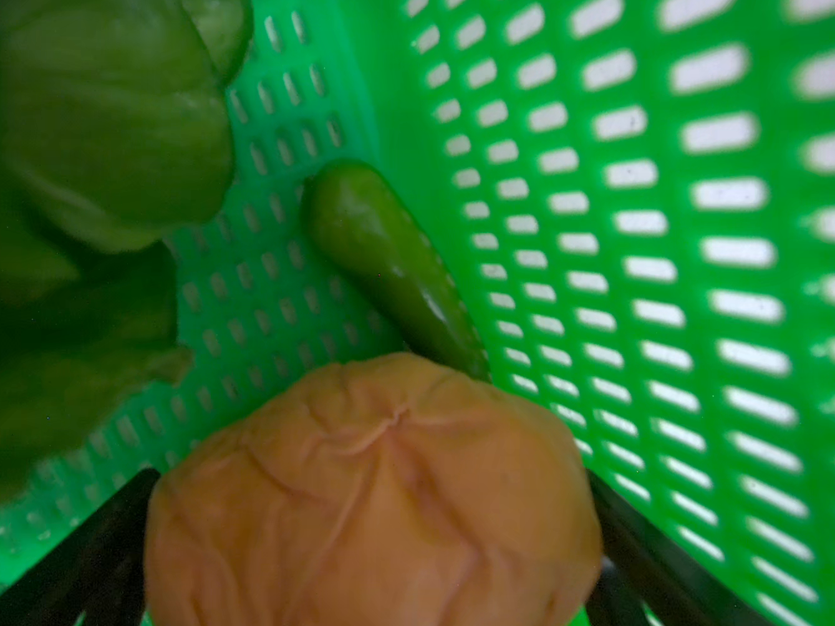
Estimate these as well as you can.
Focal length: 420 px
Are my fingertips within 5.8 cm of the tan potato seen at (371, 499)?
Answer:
Yes
